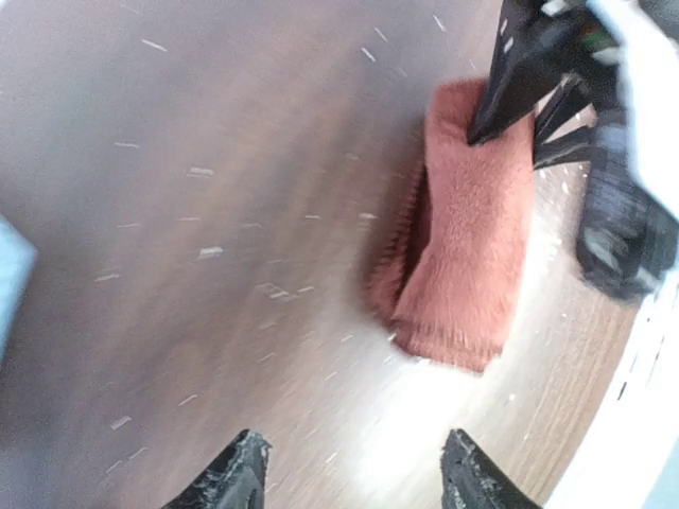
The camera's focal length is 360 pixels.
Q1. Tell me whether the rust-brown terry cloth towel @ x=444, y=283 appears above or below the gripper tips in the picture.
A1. above

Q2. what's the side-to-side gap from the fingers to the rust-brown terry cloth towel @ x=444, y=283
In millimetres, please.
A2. 39 millimetres to the right

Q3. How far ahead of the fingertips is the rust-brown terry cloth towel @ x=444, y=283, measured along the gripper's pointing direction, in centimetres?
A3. 7.1 centimetres

